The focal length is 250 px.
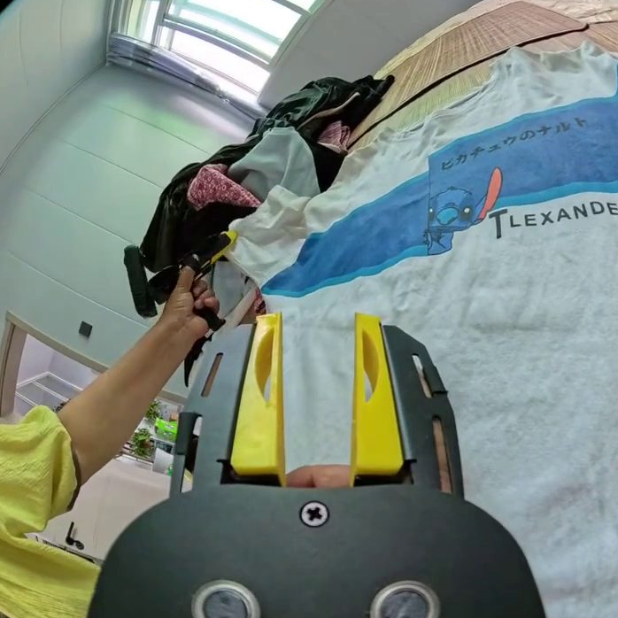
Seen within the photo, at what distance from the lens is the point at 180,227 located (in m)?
0.654

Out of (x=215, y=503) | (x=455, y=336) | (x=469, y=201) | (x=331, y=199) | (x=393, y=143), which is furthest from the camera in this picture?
(x=331, y=199)

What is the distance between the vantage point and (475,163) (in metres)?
0.193

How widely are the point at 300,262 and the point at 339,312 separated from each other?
0.180 m

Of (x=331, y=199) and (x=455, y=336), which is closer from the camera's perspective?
(x=455, y=336)

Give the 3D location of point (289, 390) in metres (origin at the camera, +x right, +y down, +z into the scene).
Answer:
(-0.024, 0.099, 0.291)

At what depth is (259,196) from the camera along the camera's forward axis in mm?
605

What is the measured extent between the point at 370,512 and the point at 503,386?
0.113m

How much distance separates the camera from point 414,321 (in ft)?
0.589

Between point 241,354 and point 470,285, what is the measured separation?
0.155m

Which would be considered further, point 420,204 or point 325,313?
point 325,313

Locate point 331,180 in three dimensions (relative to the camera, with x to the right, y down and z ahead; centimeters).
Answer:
(5.0, -29.9, 53.0)

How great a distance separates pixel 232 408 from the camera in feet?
0.237

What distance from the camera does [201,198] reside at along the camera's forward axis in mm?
619

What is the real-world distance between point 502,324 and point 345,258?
0.757 feet

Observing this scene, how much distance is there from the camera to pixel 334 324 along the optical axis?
280mm

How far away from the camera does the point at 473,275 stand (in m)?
0.152

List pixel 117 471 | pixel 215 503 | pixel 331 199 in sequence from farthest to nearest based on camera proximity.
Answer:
pixel 117 471 > pixel 331 199 > pixel 215 503

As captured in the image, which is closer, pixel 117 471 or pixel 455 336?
pixel 455 336

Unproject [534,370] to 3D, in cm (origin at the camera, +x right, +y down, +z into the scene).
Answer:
(11.9, 3.0, 9.4)

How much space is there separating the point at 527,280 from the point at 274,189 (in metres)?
0.544

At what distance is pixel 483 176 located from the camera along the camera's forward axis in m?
0.178

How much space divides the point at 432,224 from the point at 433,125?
20.5 cm
